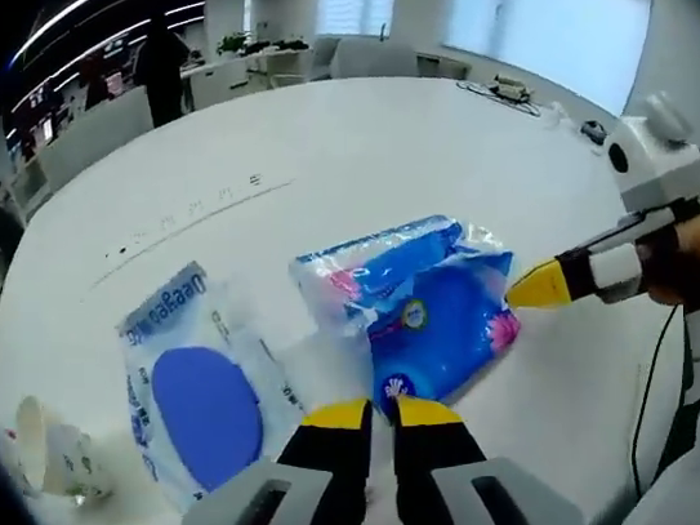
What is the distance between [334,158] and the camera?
0.37 meters

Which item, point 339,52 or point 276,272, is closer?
point 276,272

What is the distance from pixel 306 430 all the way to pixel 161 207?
0.36 m

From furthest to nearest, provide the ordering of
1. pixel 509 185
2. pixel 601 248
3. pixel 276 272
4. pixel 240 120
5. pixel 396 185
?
pixel 240 120
pixel 509 185
pixel 396 185
pixel 276 272
pixel 601 248

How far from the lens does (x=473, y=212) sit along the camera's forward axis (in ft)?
0.98

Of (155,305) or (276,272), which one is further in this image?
(276,272)

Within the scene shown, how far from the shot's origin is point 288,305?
210mm

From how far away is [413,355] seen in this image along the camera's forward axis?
13.1 cm

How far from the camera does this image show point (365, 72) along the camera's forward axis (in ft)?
3.54

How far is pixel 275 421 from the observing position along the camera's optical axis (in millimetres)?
143

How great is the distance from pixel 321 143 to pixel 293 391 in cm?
36.9

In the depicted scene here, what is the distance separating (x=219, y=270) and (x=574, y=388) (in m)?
0.33

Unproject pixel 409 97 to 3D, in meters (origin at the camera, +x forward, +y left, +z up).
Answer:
(0.668, -0.156, 0.479)

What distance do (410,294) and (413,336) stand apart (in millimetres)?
22

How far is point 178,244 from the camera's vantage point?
0.26 metres

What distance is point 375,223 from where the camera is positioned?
0.907ft

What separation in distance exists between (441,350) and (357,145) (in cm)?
35.8

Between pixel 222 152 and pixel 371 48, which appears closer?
pixel 222 152

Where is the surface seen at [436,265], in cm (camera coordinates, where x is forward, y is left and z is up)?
(15.5, -5.1, -0.1)

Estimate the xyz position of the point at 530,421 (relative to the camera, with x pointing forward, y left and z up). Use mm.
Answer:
(140, -128, -116)

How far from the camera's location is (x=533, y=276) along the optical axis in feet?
0.47

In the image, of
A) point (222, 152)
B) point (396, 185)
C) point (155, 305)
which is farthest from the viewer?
point (222, 152)

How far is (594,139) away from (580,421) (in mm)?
1337
